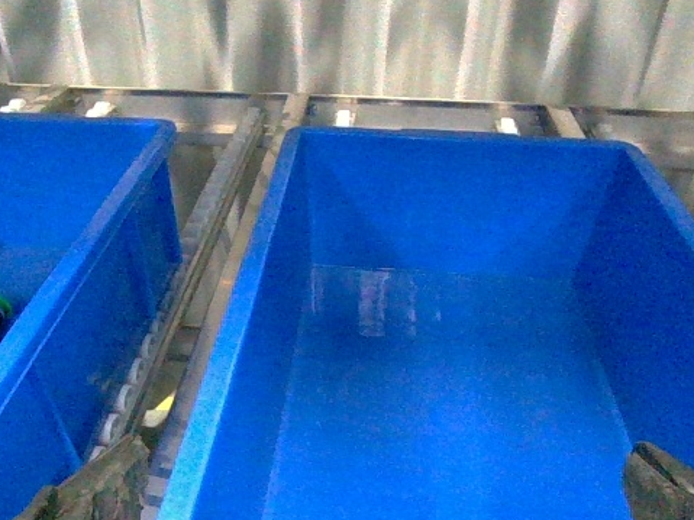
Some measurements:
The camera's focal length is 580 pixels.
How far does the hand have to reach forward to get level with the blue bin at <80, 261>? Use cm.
32.4 cm

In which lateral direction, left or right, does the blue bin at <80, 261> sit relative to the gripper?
Left

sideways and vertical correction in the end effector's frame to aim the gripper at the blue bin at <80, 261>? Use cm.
Left 19.3 cm / down 10.4 cm

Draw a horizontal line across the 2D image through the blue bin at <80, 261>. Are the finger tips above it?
No

